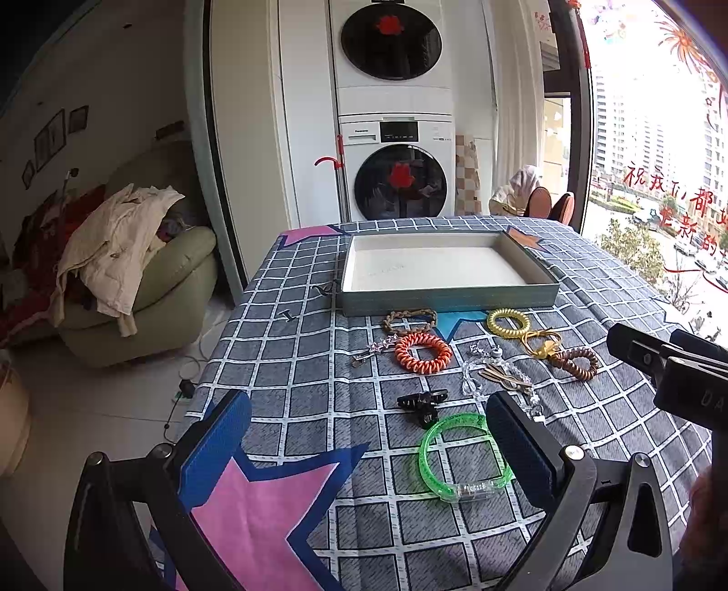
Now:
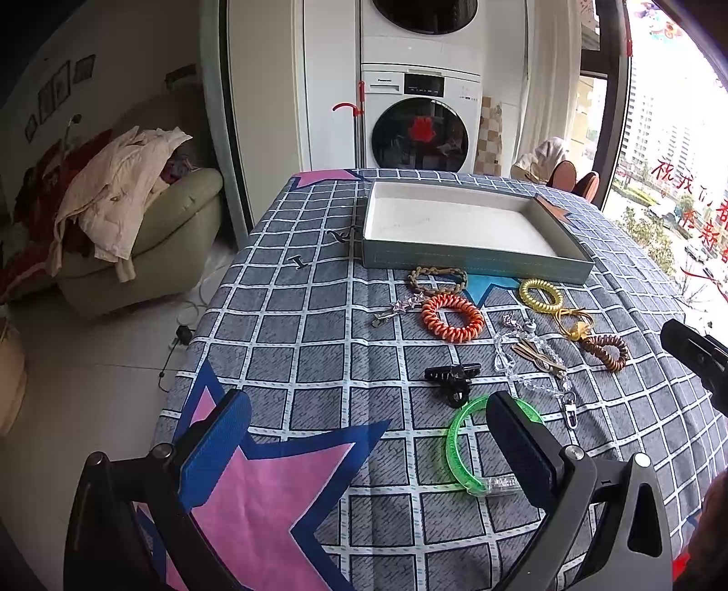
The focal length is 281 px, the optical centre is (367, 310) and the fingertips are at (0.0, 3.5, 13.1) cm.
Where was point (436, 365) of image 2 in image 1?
[407, 394]
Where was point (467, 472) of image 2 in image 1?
[439, 482]
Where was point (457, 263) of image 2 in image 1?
[427, 304]
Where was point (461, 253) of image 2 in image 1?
[431, 294]
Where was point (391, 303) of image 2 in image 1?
[368, 346]
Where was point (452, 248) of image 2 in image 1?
[422, 291]
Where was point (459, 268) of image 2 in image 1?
[430, 308]
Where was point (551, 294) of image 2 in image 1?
[518, 320]
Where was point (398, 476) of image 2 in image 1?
[377, 488]
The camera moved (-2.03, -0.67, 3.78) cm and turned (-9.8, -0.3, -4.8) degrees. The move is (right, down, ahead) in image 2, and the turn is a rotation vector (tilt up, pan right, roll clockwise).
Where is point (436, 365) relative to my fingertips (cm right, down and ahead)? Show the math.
In image 1: (407, 394)
Lens distortion: small
With the camera's turn undone = (407, 394) rotated by (9.8, 0.3, 4.8) degrees = (402, 347)
Shift in x = 402 - 436 = -34 px
Pixels from centre = 402 - 367 = 35 px
Depth = (focal length · move right - pixels from centre · move ahead) / shift = (281 · (-2.03) - 35 · 3.78) / (-34) = (-570.43 - 132.3) / (-34) = -702.73 / (-34) = 20.7 cm
Right of the camera ≈ 5.2 cm
Down from the camera ≈ 4.2 cm
Offset = (right, down, depth) - fingertips = (5.2, 4.2, 20.7) - (0.0, 3.5, 13.1) = (5.2, 0.7, 7.6) cm
Is that point where the fingertips would close? no
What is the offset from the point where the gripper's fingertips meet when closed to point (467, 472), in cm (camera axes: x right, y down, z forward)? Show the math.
In image 1: (439, 482)
Lens distortion: too large to triangulate
Depth by eye ≈ 13.9 cm
Right of the camera ≈ 6.0 cm
Down from the camera ≈ 9.6 cm
Offset = (right, down, depth) - fingertips = (6.0, 9.6, 13.9) - (0.0, 3.5, 13.1) = (6.0, 6.1, 0.8) cm
Is that point where the fingertips would close? no
